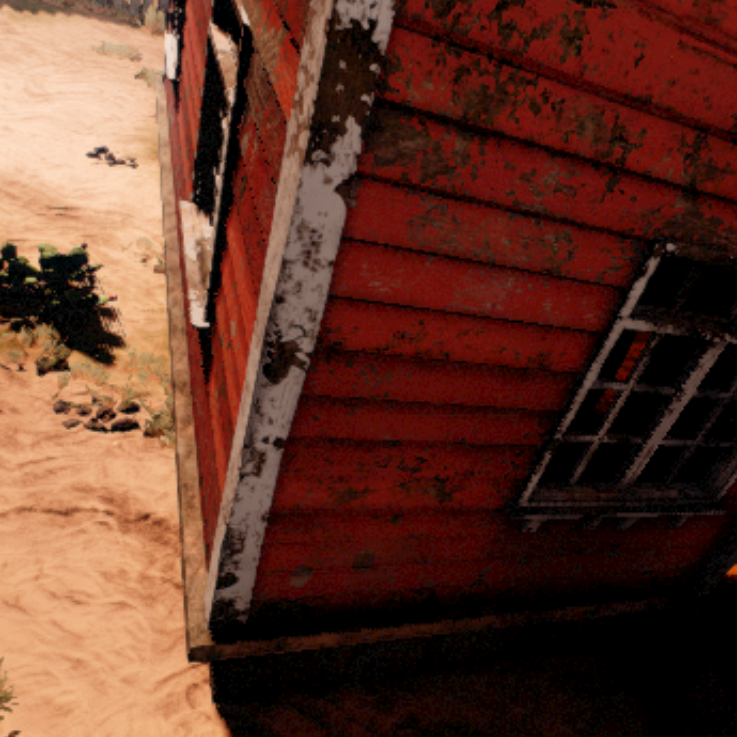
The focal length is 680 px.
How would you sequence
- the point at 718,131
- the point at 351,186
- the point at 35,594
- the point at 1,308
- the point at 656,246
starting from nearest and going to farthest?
the point at 351,186
the point at 718,131
the point at 656,246
the point at 35,594
the point at 1,308

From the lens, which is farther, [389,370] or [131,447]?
[131,447]

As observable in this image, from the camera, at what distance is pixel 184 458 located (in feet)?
14.0

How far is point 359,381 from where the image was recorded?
264cm

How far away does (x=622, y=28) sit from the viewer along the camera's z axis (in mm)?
2033

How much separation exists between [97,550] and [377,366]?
3037 millimetres

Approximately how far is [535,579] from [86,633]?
267cm

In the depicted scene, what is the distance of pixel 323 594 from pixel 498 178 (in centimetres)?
220

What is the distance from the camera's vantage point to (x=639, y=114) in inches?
87.5

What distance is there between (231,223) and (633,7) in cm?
200

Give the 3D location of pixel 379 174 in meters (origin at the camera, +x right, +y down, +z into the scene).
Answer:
(0.05, -0.58, 2.17)

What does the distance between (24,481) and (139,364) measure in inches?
59.7

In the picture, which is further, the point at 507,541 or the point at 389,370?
the point at 507,541

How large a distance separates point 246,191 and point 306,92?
1076mm

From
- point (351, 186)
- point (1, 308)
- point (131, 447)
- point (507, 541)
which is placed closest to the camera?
point (351, 186)

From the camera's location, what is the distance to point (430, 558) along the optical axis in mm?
3449

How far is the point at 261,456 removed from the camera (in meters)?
2.73

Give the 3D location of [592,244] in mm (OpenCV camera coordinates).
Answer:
(840, -456, 2489)

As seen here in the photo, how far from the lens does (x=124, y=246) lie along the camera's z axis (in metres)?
7.95

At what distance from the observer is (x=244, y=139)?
10.3ft

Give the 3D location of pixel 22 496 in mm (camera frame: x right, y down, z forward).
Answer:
(-2248, 889, 4977)

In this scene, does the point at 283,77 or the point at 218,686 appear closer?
the point at 283,77

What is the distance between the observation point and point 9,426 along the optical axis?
5.50 m
